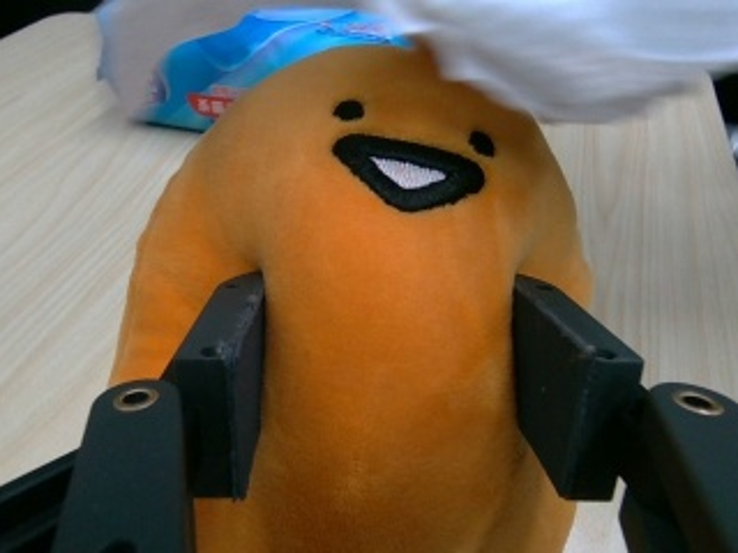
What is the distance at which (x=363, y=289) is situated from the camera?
8.2cm

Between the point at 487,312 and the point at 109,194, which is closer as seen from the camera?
the point at 487,312

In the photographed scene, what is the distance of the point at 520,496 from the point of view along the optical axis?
91 mm

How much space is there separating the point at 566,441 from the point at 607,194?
0.225 meters

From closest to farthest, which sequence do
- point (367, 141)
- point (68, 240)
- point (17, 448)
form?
point (367, 141) < point (17, 448) < point (68, 240)

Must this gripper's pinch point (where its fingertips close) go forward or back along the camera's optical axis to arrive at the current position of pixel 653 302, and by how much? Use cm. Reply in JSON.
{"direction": "forward", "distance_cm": 10.3}

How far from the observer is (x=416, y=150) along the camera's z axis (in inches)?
3.62

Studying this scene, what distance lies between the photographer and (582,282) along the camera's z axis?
4.72 inches

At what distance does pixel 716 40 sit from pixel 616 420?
0.246ft

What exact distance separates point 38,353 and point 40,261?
0.200 ft

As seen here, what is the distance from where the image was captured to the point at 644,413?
0.226ft

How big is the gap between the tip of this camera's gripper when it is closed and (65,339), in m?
0.162

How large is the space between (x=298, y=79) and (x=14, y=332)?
0.189 meters

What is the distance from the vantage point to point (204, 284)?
0.315 feet

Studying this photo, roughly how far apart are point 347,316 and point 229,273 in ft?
0.092

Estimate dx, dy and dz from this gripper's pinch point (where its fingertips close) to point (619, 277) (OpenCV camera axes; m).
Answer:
(0.106, -0.006, 0.113)

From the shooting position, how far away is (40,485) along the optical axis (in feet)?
0.197

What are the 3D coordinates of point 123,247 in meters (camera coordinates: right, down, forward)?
(-0.123, -0.014, 0.242)

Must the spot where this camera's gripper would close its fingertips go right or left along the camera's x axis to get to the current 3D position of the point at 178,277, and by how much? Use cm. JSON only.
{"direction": "left", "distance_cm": 4.1}

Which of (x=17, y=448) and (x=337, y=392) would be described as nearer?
(x=337, y=392)

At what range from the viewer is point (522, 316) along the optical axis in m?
0.089

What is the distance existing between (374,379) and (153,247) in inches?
2.08

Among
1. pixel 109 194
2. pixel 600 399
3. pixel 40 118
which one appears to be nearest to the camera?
pixel 600 399

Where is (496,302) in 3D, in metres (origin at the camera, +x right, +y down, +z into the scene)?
(0.022, 0.005, 0.089)

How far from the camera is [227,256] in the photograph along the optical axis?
0.311 feet

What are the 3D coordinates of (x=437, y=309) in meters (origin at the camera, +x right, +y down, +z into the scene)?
(0.011, 0.006, 0.084)
